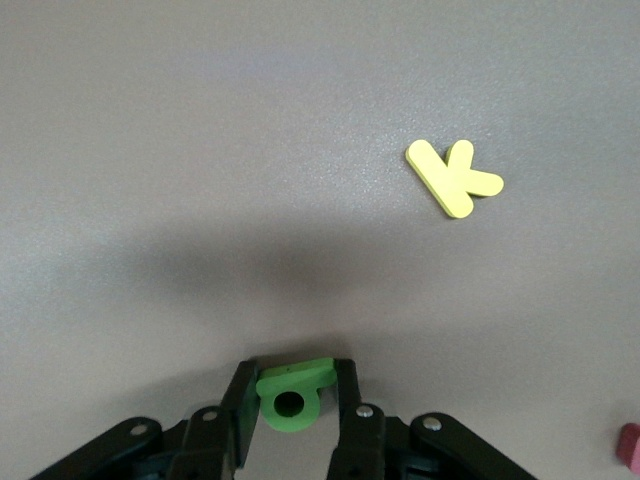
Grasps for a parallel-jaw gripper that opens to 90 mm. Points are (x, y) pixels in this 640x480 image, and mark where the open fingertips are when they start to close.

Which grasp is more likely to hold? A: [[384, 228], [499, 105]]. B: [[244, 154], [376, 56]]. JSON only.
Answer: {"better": "A", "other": "misses"}

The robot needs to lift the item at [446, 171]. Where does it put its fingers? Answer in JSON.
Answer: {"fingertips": [[402, 206], [497, 134]]}

